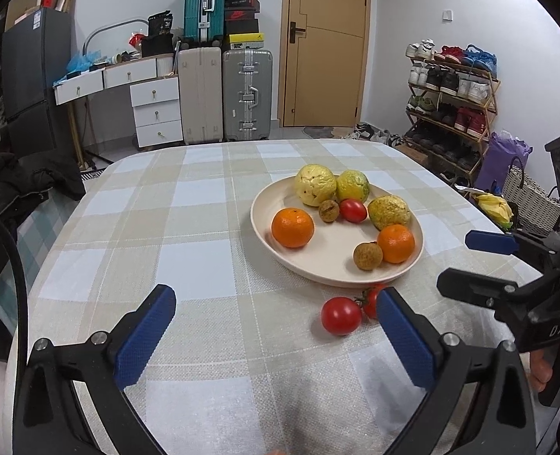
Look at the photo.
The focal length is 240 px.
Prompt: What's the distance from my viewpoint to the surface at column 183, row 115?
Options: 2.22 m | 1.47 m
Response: 1.47 m

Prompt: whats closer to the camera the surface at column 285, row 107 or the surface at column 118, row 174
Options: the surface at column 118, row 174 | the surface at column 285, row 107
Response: the surface at column 118, row 174

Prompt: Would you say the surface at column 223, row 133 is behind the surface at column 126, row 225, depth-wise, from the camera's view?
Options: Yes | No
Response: Yes

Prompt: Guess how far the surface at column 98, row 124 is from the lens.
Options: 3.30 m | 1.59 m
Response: 1.59 m

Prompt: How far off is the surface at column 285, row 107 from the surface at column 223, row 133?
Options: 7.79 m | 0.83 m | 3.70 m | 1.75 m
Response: 0.83 m

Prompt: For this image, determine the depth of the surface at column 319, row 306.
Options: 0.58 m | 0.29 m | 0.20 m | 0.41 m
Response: 0.20 m

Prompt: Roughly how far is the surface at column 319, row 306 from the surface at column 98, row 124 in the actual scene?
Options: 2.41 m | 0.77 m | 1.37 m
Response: 2.41 m

